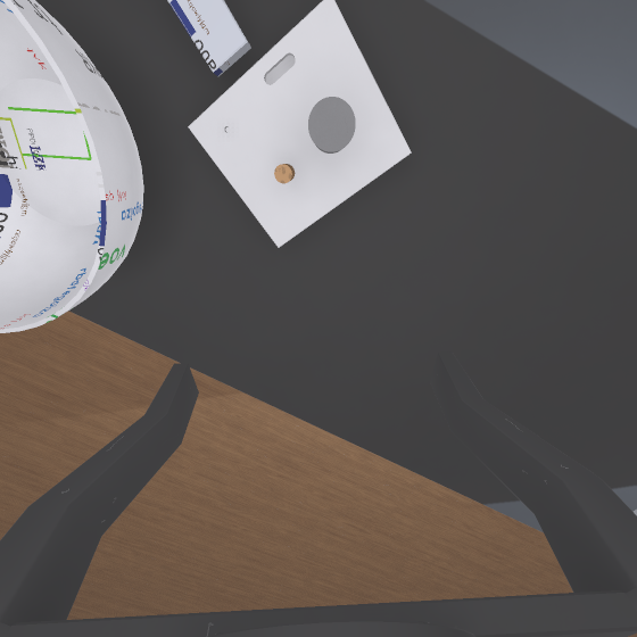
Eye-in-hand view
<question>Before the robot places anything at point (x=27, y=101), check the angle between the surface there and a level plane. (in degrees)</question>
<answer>0 deg</answer>
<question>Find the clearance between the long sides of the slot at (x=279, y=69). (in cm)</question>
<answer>0.7 centimeters</answer>
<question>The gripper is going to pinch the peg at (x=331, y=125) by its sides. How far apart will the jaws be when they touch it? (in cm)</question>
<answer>2.7 centimeters</answer>
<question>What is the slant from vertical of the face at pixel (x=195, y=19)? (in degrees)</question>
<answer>90 deg</answer>
